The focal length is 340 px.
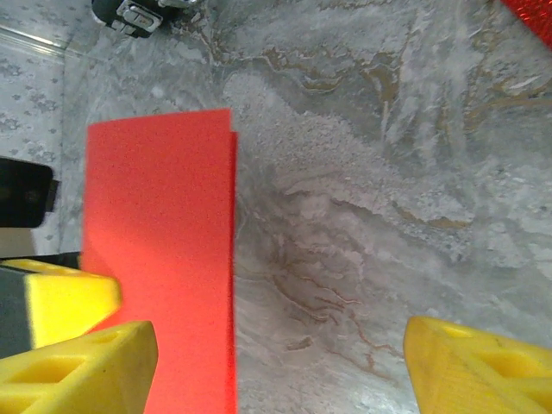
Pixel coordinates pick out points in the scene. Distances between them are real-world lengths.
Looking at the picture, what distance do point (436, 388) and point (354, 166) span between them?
14.1cm

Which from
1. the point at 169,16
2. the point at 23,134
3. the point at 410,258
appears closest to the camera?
the point at 410,258

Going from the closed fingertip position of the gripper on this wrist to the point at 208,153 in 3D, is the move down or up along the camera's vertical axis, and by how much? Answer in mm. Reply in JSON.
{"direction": "up", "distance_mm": 60}

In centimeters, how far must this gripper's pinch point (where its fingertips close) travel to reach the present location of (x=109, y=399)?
4.3

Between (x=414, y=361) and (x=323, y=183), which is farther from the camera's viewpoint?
(x=323, y=183)

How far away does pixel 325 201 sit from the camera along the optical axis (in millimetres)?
215

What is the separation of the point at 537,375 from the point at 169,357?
5.49 inches

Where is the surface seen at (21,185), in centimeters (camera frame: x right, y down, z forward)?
(-15.7, -1.4, 20.5)

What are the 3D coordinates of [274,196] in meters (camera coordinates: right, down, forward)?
(-0.002, -0.008, 0.248)

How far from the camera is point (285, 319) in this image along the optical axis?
235 millimetres

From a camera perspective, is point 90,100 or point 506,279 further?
point 90,100

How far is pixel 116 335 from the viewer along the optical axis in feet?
0.266

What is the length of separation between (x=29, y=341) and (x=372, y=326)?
0.554ft

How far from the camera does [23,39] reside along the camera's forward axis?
70.2cm

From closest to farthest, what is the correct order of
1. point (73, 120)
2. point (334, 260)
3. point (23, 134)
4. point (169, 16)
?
1. point (334, 260)
2. point (169, 16)
3. point (73, 120)
4. point (23, 134)

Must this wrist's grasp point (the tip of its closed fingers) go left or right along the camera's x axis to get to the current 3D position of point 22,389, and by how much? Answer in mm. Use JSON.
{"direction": "left", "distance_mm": 47}

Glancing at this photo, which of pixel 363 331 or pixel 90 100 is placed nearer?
pixel 363 331

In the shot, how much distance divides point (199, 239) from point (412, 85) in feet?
0.445

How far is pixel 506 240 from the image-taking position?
0.477ft

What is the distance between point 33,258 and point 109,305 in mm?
86

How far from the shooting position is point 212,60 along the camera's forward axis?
1.030ft

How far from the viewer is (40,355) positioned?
0.233ft

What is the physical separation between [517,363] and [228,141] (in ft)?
0.419

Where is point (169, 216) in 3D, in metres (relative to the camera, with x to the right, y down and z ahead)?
(-0.051, 0.005, 0.160)

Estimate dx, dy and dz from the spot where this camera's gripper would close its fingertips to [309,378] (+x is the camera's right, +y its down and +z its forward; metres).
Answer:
(0.020, 0.076, 0.124)

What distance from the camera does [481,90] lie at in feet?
0.507

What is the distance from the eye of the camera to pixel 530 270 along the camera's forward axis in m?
0.139
